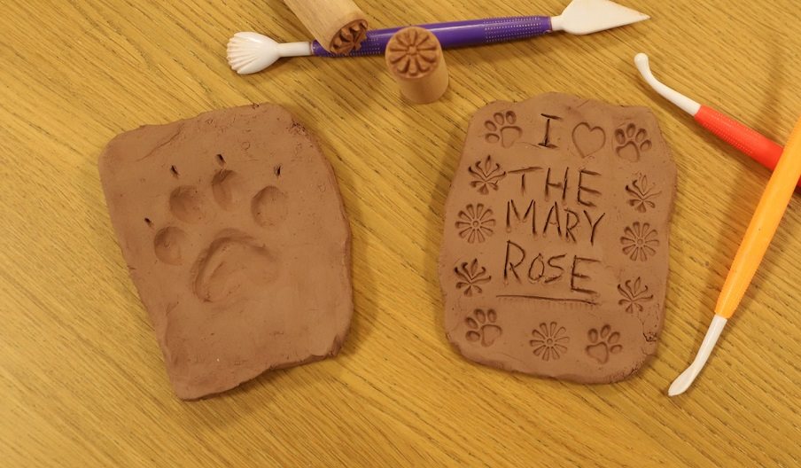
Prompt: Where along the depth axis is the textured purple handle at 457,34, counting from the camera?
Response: 40.7 cm

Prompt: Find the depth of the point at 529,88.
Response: 41.3 cm

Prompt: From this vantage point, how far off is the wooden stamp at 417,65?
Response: 38.3 cm

